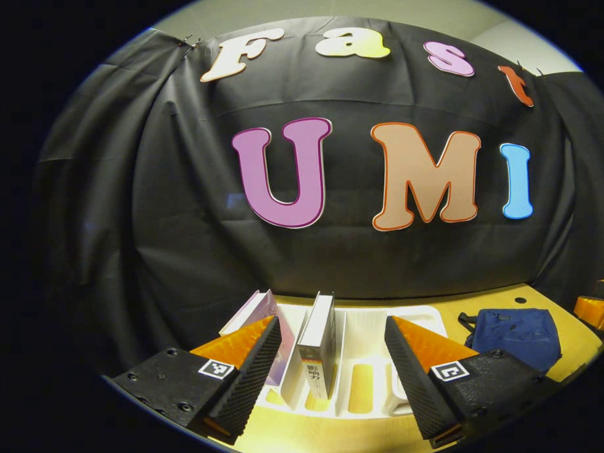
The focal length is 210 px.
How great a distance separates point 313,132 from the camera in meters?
0.41

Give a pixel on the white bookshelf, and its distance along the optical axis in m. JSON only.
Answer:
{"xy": [369, 354], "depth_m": 0.372}

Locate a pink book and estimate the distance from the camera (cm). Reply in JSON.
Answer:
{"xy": [266, 310], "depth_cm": 34.7}

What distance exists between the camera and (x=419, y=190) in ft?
1.46

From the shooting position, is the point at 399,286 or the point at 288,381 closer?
the point at 288,381

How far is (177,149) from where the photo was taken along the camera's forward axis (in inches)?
21.03

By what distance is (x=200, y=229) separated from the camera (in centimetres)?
60.9

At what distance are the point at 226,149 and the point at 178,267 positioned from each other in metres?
0.44

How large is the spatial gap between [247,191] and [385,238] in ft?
1.30

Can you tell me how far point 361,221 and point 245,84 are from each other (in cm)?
57.6

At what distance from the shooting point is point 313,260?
593 mm

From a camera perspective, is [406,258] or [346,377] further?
[406,258]

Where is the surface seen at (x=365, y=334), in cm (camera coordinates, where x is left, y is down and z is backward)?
(-12.2, 25.5, -36.5)

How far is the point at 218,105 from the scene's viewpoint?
0.51 m

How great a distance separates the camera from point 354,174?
471mm

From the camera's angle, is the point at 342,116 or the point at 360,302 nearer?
the point at 342,116

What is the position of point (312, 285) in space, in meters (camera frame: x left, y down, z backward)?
(-0.029, 0.212, -0.640)

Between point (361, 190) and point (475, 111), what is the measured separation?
46.1 centimetres

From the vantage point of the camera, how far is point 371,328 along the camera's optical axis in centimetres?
35.9

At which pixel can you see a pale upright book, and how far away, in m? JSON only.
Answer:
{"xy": [320, 344], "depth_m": 0.225}
